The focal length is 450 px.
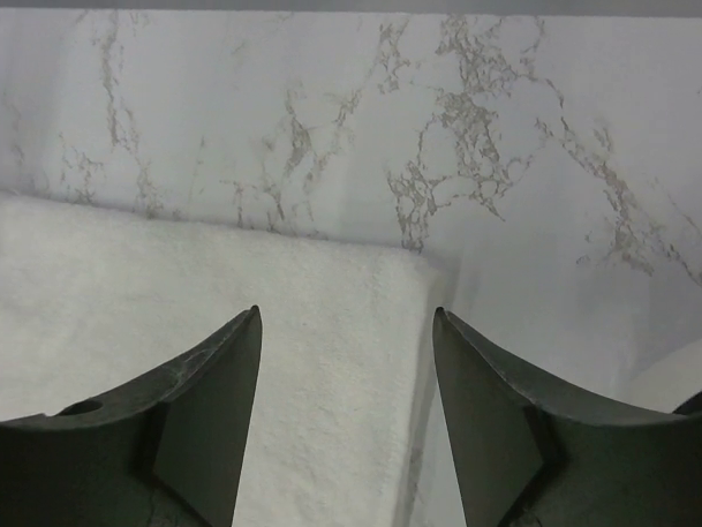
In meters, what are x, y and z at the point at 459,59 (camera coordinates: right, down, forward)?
(0.060, -0.114, 0.249)

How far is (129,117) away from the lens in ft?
1.05

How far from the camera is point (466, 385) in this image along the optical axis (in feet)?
0.36

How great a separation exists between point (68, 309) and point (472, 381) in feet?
1.04

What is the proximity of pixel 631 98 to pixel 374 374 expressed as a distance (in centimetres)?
19.3

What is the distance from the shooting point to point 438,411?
23.7cm

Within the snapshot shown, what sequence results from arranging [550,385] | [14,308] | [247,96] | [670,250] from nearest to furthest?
[550,385]
[670,250]
[247,96]
[14,308]

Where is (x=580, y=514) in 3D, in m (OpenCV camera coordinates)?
(0.031, 0.034, 0.061)

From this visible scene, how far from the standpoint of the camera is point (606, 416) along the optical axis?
68 millimetres

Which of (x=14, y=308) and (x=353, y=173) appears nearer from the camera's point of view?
(x=353, y=173)

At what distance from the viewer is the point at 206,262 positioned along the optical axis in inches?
11.40

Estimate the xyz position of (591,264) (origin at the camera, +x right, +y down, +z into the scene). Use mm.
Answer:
(119, 1, 221)

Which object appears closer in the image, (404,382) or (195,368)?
(195,368)

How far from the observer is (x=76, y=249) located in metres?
0.33

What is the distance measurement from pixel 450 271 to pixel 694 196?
0.390ft

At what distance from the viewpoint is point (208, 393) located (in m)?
0.10

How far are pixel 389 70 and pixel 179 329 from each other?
207 millimetres

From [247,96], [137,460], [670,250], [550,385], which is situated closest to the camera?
[137,460]

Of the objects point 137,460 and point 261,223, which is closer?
point 137,460

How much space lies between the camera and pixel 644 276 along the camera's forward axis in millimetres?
213

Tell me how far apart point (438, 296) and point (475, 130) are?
92mm

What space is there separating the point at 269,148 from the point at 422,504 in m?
0.22

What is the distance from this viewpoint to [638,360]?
21.1cm
